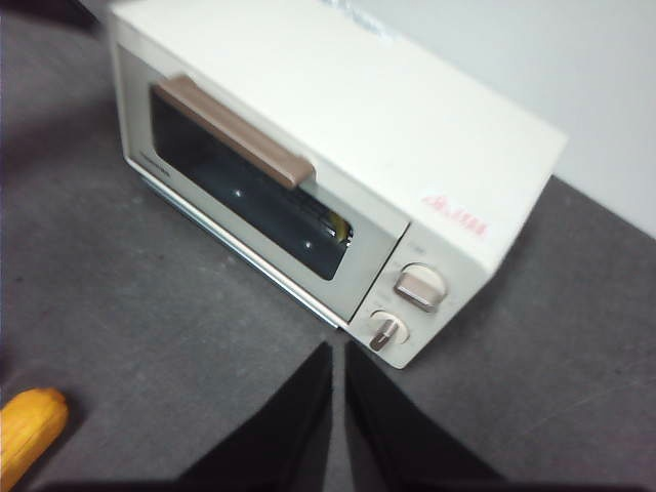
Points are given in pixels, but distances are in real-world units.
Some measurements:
If I drew a straight line from the spot at pixel 345,210 to the spot at pixel 227,364, how long would it be? Roughly is fine. Use a full sentence. The estimated distance from the spot at pixel 227,364 to the spot at pixel 345,210 is 189 mm.
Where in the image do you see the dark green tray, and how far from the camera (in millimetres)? I can't tell, because I don't see any dark green tray.
Can you see an oven? Return a boolean. true
